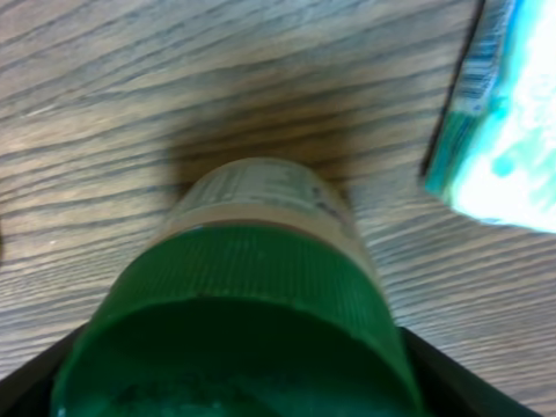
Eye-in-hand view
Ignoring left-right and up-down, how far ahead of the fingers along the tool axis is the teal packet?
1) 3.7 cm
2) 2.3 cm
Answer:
2)
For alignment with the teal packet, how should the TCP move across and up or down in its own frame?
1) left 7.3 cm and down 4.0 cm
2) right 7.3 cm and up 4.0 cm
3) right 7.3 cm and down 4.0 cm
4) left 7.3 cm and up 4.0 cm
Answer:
2)
